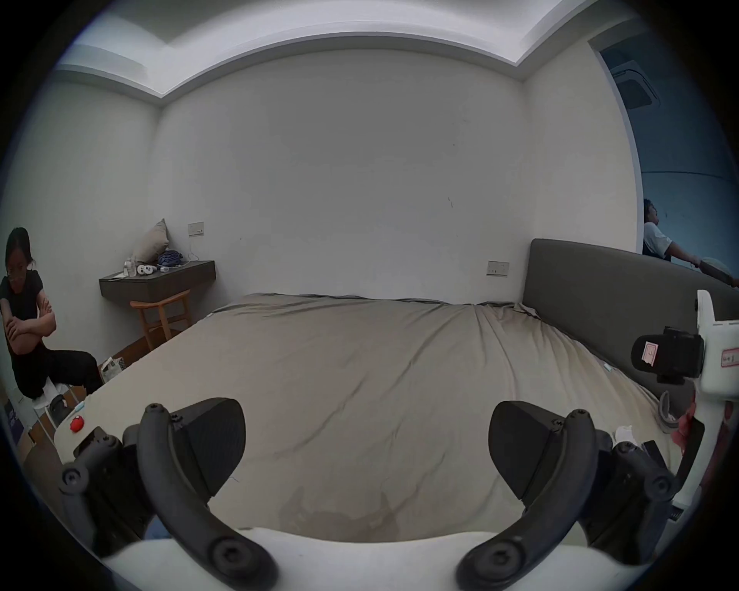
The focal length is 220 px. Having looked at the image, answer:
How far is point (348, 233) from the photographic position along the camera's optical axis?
1.290m

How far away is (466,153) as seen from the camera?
1113 millimetres

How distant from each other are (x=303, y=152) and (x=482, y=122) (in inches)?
47.51

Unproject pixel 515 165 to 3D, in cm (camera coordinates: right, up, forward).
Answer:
(99.3, 89.2, 109.9)

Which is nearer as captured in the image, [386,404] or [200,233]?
[386,404]

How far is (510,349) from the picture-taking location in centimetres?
77.5

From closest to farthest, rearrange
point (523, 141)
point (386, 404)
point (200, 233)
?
1. point (386, 404)
2. point (523, 141)
3. point (200, 233)

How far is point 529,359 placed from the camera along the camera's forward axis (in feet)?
2.270

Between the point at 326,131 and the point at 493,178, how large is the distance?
3.642 ft

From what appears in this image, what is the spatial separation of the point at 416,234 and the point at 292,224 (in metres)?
0.775

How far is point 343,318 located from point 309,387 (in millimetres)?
529

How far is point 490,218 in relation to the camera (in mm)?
1229

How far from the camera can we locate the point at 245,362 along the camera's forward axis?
0.641m

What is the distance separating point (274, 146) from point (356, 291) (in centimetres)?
112.1

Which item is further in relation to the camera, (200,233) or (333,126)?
(200,233)

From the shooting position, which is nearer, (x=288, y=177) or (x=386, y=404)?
(x=386, y=404)

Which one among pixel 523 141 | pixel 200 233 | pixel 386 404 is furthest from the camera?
pixel 200 233

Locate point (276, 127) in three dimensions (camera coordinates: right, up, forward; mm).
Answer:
(-621, 1120, 1081)

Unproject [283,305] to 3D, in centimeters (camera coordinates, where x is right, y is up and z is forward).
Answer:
(-49.7, -5.1, 119.3)

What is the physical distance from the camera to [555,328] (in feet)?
3.125

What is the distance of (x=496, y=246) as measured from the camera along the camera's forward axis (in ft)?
4.201

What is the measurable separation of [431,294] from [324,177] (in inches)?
39.26

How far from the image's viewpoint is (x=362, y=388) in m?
0.578
